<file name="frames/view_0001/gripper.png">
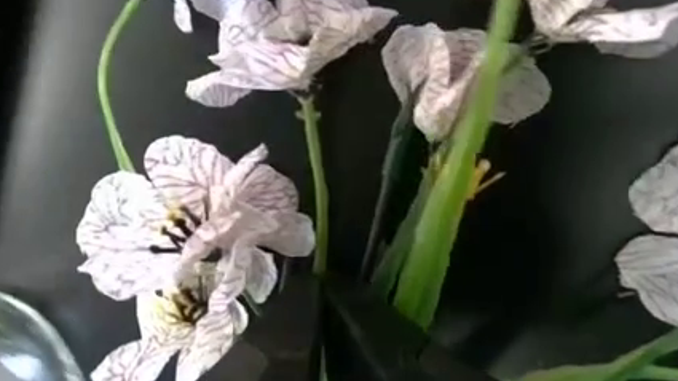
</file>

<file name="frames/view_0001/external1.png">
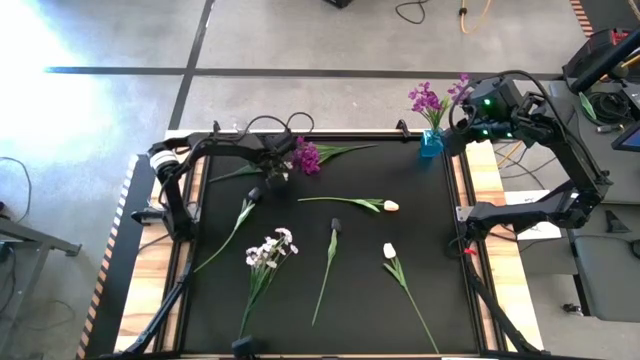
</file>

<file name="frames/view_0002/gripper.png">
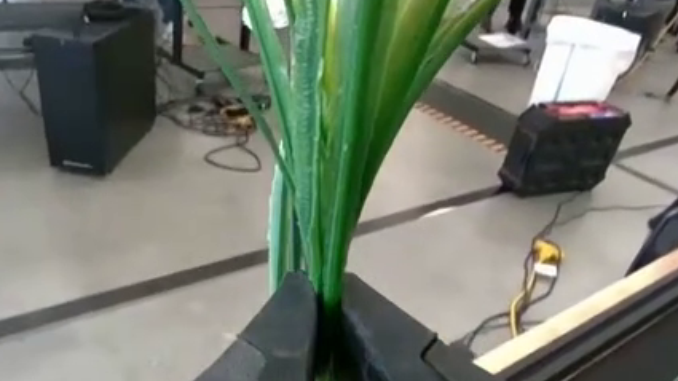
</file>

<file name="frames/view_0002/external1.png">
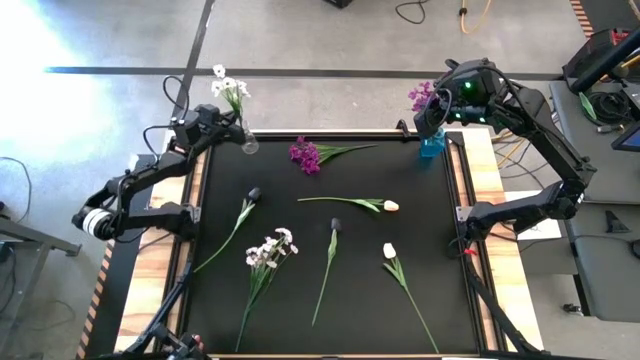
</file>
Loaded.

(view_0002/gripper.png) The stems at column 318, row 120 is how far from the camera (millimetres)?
95
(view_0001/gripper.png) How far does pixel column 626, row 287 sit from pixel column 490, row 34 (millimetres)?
53
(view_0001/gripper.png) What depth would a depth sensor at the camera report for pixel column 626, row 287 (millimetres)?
101
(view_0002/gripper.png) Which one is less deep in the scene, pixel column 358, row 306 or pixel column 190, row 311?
pixel column 358, row 306
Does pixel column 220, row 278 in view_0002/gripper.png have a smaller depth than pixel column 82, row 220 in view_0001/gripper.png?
nope
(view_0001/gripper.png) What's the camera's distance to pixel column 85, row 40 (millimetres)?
112
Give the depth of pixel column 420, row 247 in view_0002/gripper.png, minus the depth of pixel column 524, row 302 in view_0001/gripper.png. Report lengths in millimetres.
1902
